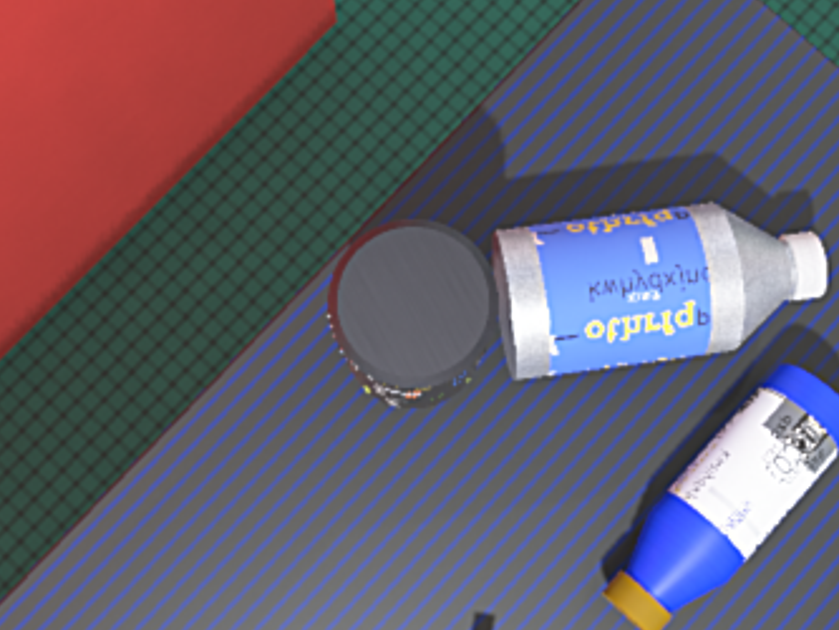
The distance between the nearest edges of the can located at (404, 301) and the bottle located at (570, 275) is 0.9 cm.
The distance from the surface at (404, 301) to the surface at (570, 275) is 9.1 cm.
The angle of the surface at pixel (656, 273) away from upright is 89 degrees.
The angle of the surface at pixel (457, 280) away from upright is 90 degrees.
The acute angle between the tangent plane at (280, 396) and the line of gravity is 90 degrees.
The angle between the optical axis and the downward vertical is 8 degrees.
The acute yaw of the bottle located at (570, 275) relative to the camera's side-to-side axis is 8 degrees.
